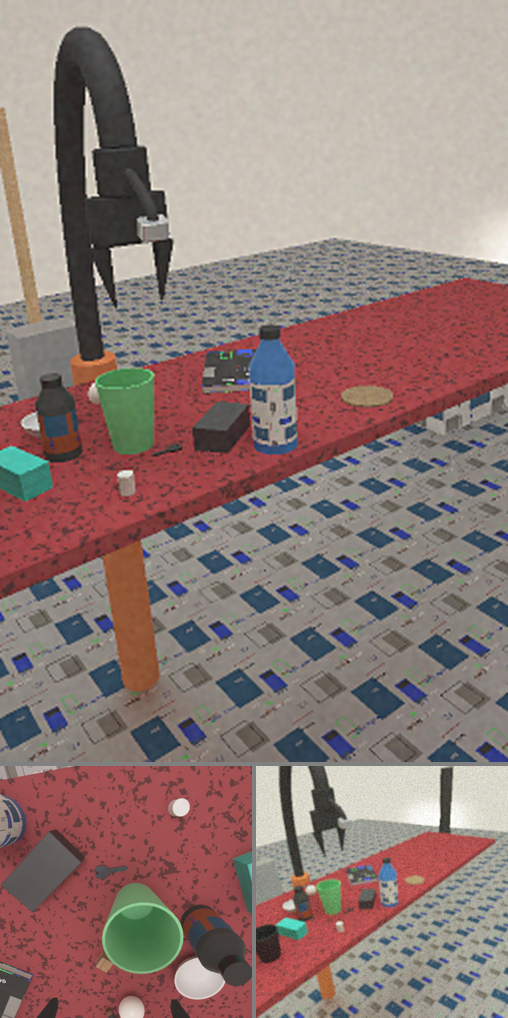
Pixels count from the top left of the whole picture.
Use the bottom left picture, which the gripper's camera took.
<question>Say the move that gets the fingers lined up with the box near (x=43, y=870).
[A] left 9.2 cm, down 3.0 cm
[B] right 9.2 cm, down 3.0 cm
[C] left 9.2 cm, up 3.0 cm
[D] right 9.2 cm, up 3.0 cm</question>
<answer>C</answer>
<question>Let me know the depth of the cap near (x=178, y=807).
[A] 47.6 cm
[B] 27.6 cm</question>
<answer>B</answer>
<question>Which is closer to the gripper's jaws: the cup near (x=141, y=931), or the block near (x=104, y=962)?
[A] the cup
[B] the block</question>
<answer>A</answer>
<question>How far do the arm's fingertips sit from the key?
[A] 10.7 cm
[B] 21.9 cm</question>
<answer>B</answer>
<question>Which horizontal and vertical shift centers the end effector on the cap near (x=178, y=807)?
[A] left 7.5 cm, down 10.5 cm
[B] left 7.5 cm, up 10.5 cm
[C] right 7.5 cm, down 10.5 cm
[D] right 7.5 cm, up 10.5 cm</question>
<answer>D</answer>
